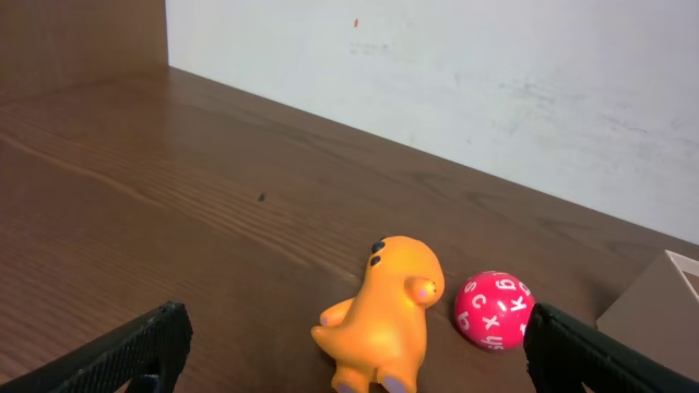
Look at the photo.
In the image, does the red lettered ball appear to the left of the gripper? no
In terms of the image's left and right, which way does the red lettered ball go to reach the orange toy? left
